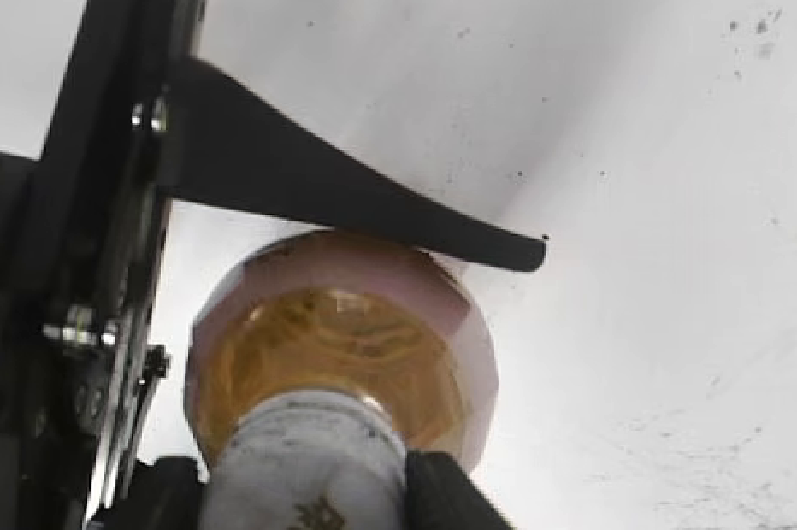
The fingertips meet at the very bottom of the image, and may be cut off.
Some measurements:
Q: What's the spacing between the jaw tips and the grey-white cap at (300, 515)? No need to be exact.
A: 1 cm
